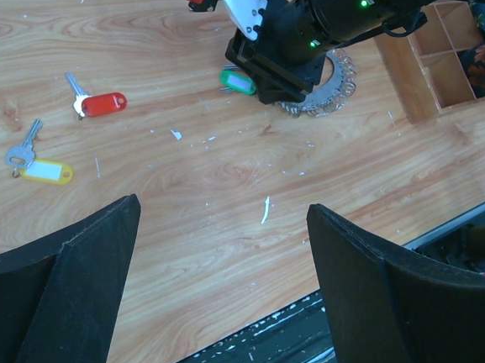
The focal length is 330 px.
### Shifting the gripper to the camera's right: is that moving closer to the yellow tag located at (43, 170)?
no

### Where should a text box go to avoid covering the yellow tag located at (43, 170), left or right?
right

